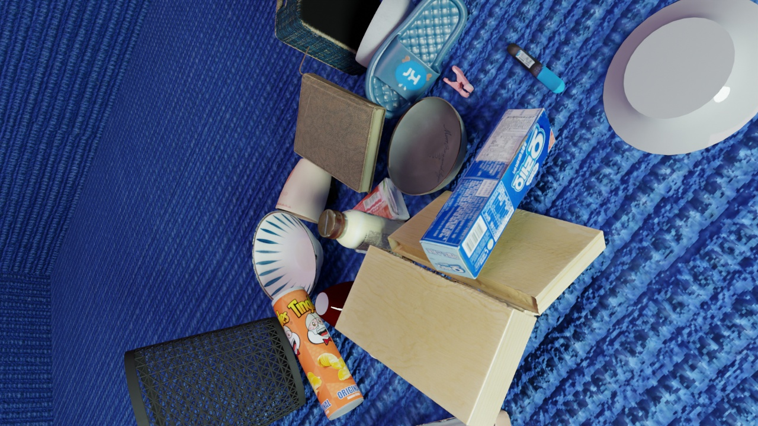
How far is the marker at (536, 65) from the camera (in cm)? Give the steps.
Opposite edges: (509, 44), (563, 91)
Physical size across the line of sight ≈ 9.4 cm
Size in the image = √((563 - 509)² + (91 - 44)²) = 72 px
Focal length ≈ 540 px
Distance from the camera = focal length · physical size / size in the image = 540 · 9.4 / 72 = 70.5 cm
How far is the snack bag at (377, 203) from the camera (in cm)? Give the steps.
Opposite edges: (355, 209), (388, 178)
Physical size across the line of sight ≈ 7.5 cm
Size in the image = √((388 - 355)² + (209 - 178)²) = 45 px
Distance from the camera = focal length · physical size / size in the image = 540 · 7.5 / 45 = 90.0 cm
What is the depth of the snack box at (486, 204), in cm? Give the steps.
Opposite edges: (537, 108), (440, 271)
Physical size across the line of sight ≈ 22.0 cm
Size in the image = √((537 - 440)² + (271 - 108)²) = 190 px
Distance from the camera = focal length · physical size / size in the image = 540 · 22.0 / 190 = 62.5 cm
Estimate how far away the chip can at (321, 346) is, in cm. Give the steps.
Opposite edges: (286, 291), (347, 413)
Physical size across the line of sight ≈ 22.1 cm
Size in the image = √((347 - 286)² + (413 - 291)²) = 136 px
Distance from the camera = focal length · physical size / size in the image = 540 · 22.1 / 136 = 87.8 cm
